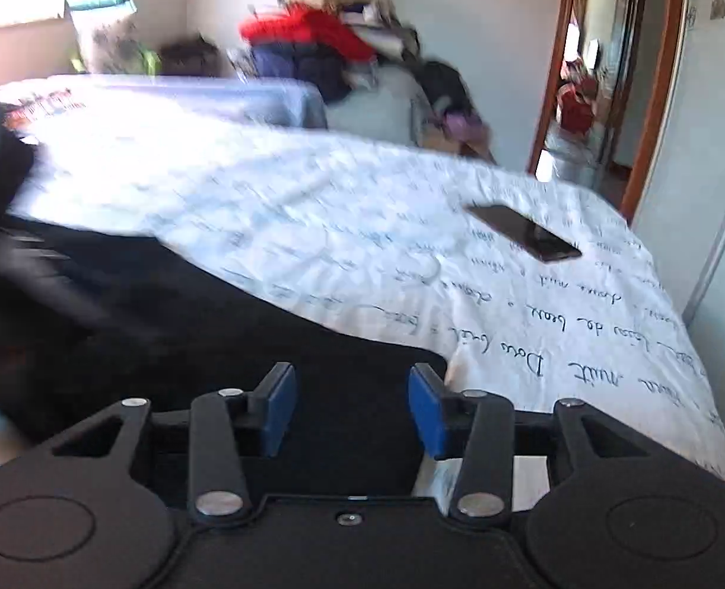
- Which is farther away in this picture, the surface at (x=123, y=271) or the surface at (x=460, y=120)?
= surface at (x=460, y=120)
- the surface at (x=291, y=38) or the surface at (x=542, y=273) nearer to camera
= surface at (x=542, y=273)
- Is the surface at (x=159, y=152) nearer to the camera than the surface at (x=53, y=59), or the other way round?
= surface at (x=159, y=152)
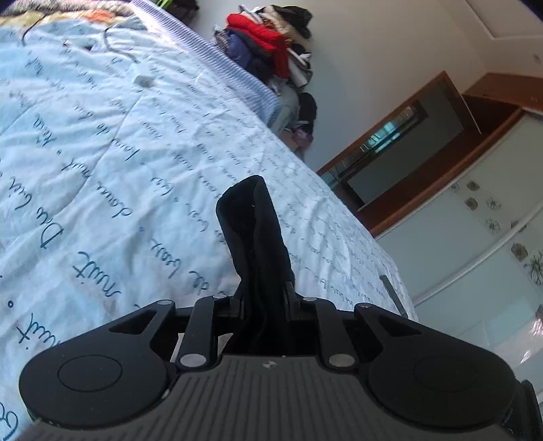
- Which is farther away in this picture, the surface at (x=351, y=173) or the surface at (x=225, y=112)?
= surface at (x=351, y=173)
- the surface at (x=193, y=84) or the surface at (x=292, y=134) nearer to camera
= surface at (x=193, y=84)
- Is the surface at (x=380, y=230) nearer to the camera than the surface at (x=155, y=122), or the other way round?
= surface at (x=155, y=122)
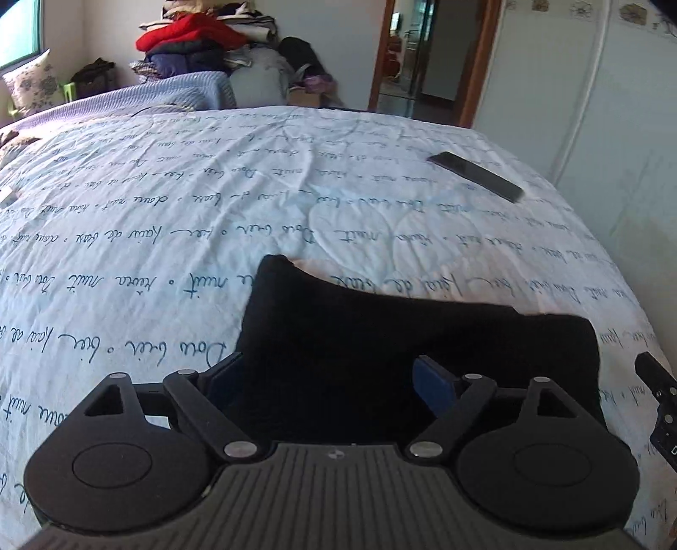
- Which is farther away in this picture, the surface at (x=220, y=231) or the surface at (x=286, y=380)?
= surface at (x=220, y=231)
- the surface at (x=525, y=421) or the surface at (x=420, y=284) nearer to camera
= surface at (x=525, y=421)
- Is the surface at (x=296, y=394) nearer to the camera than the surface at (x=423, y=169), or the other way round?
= surface at (x=296, y=394)
